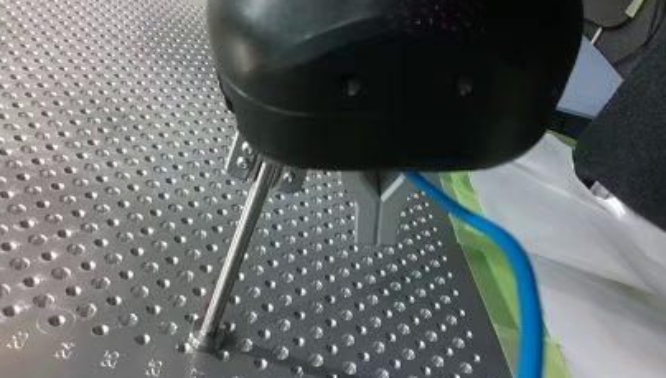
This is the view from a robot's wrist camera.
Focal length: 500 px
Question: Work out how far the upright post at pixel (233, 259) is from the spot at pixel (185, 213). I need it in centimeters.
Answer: 12.0

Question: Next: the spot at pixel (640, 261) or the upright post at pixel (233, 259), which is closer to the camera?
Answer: upright post at pixel (233, 259)

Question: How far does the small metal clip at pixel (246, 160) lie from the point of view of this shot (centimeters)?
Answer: 20.0

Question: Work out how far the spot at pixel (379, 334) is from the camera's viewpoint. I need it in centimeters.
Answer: 30.9

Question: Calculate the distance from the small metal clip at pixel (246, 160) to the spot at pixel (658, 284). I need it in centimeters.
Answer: 54.2

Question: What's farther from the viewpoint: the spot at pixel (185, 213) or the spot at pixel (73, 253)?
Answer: spot at pixel (185, 213)

